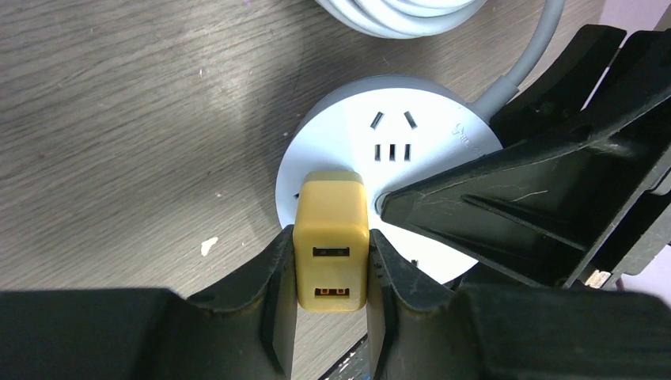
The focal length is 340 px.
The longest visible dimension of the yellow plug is 2 inches.
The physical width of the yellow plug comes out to 1 inch.
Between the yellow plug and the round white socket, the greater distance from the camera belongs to the round white socket.
